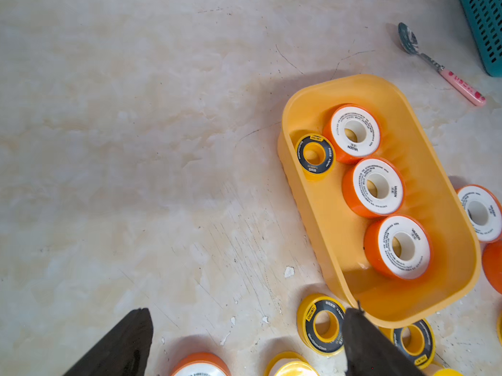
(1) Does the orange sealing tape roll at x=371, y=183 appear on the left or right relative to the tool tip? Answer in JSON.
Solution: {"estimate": "right"}
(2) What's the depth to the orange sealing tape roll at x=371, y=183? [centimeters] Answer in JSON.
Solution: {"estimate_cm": 31.8}
